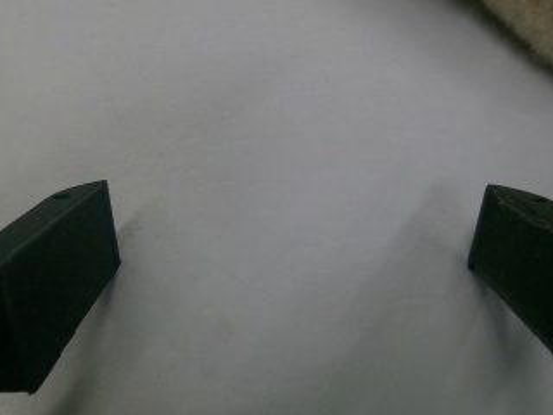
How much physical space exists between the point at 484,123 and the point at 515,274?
2.41 inches

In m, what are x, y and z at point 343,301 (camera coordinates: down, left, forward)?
(0.023, -0.016, 0.091)

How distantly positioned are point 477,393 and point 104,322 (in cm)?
8.6

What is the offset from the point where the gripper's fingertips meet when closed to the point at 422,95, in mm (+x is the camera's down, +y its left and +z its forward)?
(-42, -39, 9)

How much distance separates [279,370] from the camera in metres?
0.084

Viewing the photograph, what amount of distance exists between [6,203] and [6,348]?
58 millimetres

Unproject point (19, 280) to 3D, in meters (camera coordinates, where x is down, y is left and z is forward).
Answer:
(0.011, 0.040, 0.056)

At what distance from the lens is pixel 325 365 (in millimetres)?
85

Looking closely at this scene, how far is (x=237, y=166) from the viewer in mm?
106

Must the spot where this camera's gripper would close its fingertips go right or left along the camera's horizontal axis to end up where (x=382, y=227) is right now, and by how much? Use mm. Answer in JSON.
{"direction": "right", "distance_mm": 20}

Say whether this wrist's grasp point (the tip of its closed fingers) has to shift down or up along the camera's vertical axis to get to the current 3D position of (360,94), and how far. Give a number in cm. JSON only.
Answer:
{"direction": "up", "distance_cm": 4.3}

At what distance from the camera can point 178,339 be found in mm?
85

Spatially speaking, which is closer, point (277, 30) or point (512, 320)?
point (512, 320)

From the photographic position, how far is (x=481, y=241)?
0.278 ft

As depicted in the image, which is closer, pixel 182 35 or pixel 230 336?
pixel 230 336

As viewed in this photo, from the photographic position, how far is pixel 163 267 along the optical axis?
0.093 m

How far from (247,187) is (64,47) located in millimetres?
82

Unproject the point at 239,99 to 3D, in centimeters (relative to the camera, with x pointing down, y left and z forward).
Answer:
(-3.4, 1.2, 11.7)

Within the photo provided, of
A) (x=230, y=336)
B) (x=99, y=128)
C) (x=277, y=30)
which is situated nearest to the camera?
(x=230, y=336)

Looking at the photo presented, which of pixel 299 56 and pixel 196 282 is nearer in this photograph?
pixel 196 282

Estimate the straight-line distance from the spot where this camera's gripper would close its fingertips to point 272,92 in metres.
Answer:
0.044

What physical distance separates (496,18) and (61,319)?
0.550ft

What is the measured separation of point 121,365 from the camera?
0.082 meters

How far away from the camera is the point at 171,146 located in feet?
0.355

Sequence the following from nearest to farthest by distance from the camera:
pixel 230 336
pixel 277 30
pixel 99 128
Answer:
1. pixel 230 336
2. pixel 99 128
3. pixel 277 30

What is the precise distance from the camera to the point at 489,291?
94 millimetres
